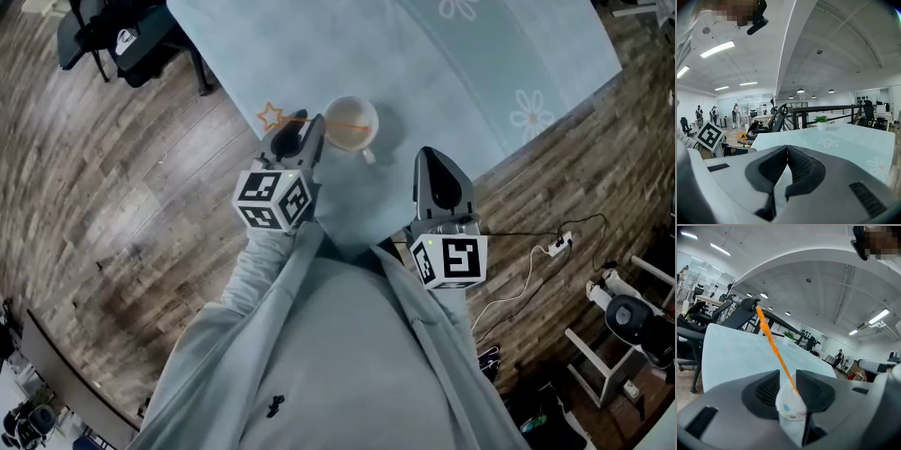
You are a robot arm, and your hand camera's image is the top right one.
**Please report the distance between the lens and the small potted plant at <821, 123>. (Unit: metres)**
0.63

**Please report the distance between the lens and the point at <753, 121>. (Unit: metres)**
2.27

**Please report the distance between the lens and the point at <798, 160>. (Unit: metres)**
0.08

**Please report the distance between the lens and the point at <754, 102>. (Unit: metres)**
4.62

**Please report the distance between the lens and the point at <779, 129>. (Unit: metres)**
0.83

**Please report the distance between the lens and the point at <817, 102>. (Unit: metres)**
5.69

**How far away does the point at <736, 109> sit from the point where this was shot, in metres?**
4.07

